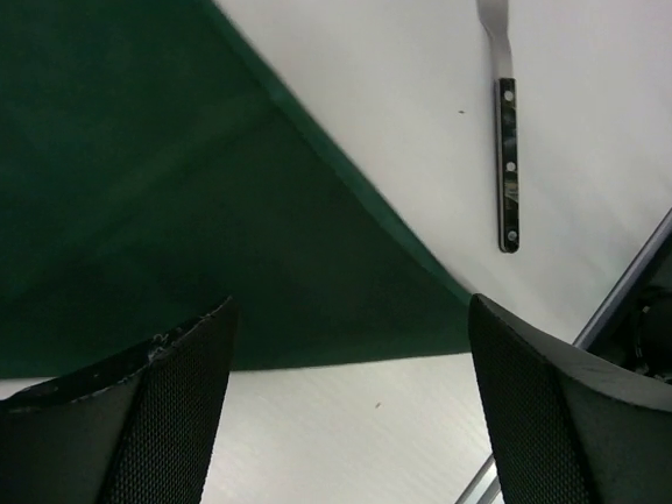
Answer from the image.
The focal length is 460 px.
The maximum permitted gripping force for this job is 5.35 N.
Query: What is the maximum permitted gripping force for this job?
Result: The maximum permitted gripping force is 5.35 N.
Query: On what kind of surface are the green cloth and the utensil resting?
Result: They are resting on a flat, whitish surface.
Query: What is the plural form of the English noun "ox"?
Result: Oxen
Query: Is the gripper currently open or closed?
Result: It is open.
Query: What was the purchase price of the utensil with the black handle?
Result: The price of the utensil cannot be determined from the photo.
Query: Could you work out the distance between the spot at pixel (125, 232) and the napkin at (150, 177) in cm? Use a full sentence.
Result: The estimated distance from the napkin at (150, 177) to the spot at pixel (125, 232) is 3.1 cm.
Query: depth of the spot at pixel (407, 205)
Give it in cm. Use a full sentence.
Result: As far as I can tell, the spot at pixel (407, 205) is 28.2 cm from the camera.
